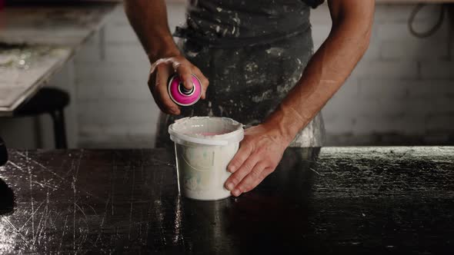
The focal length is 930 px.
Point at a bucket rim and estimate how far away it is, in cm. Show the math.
Position in the image: (212, 138)
Endpoints: (168, 133), (243, 134)
Span in pixels = sqrt((243 - 168)**2 + (134 - 133)**2) = 75 px
Actual span ~ 14.3 cm
Depth = focal length * actual span / span in pixels = 930 * 14.3 / 75 = 177.3 cm
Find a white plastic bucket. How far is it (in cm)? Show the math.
Position in the image: (205, 154)
Endpoints: (199, 199), (209, 117)
Span in pixels = sqrt((209 - 199)**2 + (199 - 117)**2) = 83 px
Actual span ~ 16.2 cm
Depth = focal length * actual span / span in pixels = 930 * 16.2 / 83 = 181.5 cm
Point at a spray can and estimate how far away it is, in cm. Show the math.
Position in the image: (184, 92)
Endpoints: (168, 86), (201, 95)
Span in pixels = sqrt((201 - 168)**2 + (95 - 86)**2) = 34 px
Actual span ~ 7.1 cm
Depth = focal length * actual span / span in pixels = 930 * 7.1 / 34 = 194.2 cm
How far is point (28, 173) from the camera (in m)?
1.971
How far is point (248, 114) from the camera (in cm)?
236.9
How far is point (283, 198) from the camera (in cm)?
183.2
